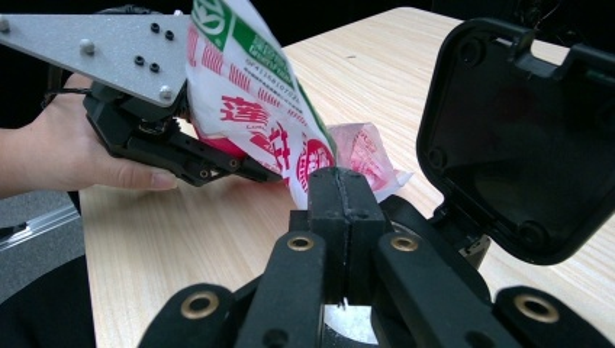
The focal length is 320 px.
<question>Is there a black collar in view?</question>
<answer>no</answer>
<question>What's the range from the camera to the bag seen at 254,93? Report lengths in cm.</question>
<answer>14.4 cm</answer>
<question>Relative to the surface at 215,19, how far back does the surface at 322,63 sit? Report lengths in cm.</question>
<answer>33.4 cm</answer>
